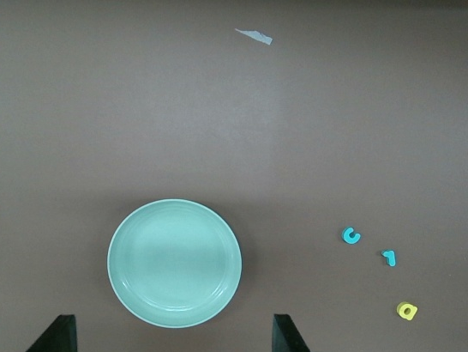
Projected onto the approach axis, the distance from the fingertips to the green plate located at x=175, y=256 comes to 13in.
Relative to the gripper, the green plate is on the left.
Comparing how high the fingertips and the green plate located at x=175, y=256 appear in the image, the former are lower.
